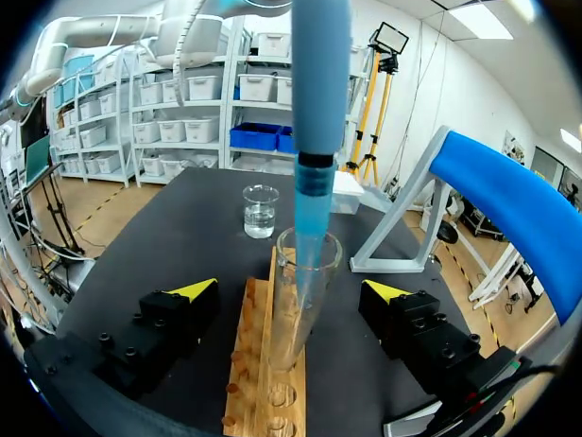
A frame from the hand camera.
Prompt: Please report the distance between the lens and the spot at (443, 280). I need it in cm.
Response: about 31.6cm

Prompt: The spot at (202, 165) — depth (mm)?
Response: about 1865mm

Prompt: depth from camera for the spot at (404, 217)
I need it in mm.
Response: about 2182mm

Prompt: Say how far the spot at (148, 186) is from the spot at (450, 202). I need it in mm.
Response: about 3206mm

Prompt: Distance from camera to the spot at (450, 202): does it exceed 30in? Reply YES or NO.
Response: YES

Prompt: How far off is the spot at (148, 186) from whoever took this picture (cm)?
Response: about 192.9cm

